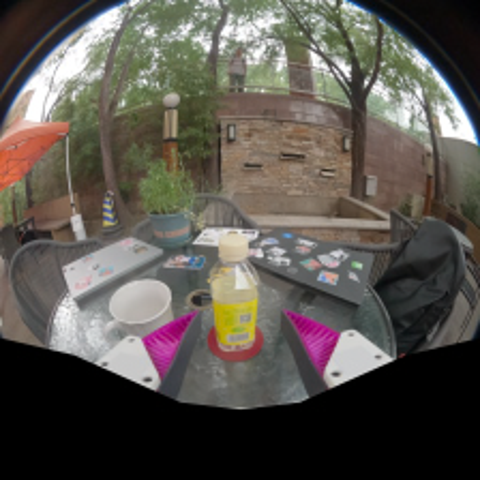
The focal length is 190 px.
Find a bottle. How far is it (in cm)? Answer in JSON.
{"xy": [234, 301], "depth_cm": 20.5}
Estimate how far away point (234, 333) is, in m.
0.222
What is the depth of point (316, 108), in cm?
267.2
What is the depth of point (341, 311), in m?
0.308
